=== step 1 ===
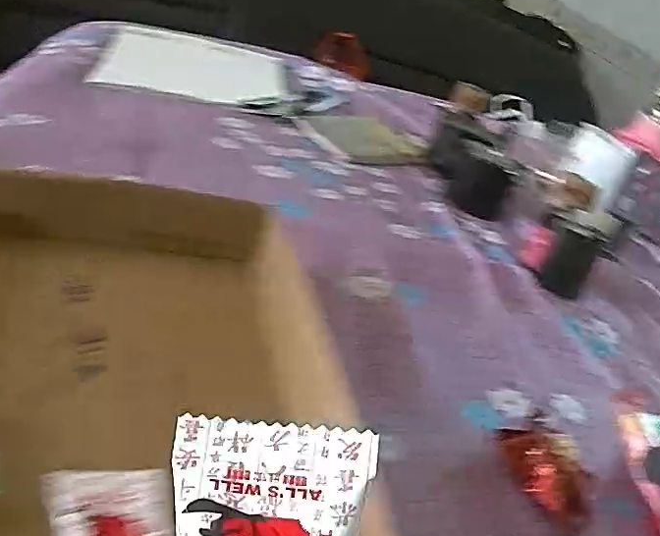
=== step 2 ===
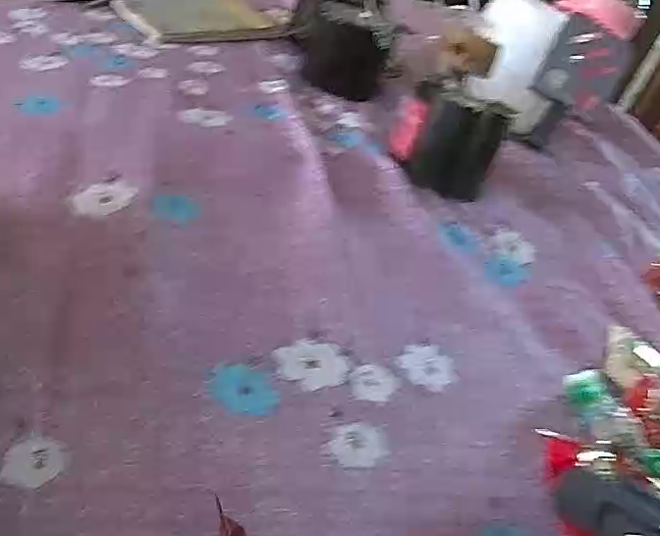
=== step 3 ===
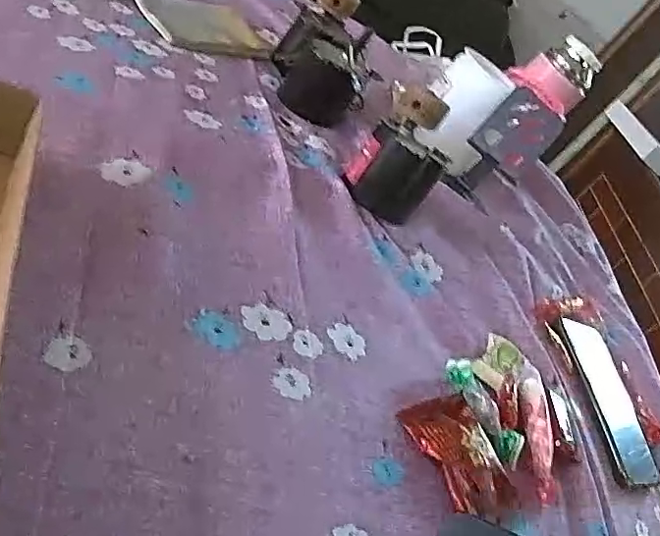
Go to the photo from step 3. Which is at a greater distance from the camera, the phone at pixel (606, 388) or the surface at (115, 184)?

phone at pixel (606, 388)

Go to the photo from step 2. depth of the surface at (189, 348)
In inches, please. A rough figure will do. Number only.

8

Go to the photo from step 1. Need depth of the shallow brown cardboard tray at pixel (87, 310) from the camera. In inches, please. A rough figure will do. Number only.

11

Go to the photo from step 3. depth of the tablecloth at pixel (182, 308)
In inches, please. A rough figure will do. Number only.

11

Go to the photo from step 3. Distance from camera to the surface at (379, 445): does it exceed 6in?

Yes.

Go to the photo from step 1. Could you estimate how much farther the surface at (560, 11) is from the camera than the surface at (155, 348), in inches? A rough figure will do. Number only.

57

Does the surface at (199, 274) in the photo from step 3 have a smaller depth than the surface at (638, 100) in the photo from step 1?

Yes.

